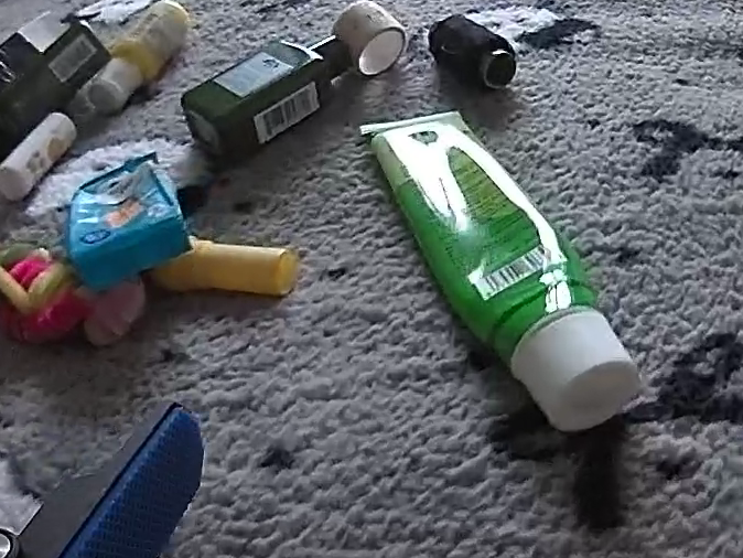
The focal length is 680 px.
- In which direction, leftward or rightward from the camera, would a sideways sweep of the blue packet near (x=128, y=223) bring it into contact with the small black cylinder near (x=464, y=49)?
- Rightward.
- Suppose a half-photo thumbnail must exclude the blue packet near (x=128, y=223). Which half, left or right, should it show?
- Right.
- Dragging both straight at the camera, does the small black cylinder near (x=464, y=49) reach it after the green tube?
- Yes.
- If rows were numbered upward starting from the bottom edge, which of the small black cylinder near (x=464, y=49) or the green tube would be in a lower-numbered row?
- The green tube.
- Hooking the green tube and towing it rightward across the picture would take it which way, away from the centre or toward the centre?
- Away from the centre.
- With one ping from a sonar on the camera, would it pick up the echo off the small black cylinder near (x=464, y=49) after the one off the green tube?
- Yes.
